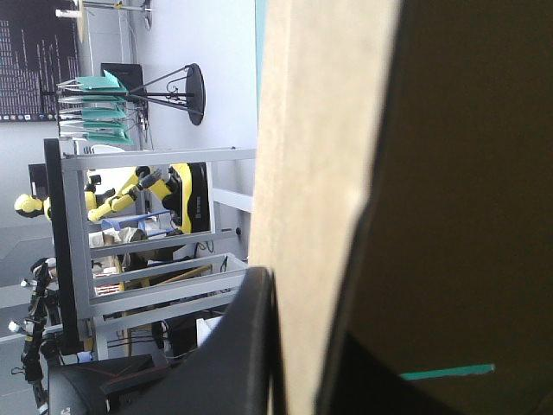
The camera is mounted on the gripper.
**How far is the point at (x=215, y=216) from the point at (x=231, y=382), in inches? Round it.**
138 inches.

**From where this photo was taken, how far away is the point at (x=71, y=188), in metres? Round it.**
1.85 metres.

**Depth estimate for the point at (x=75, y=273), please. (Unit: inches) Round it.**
74 inches.

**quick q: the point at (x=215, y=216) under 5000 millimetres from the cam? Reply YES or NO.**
YES.

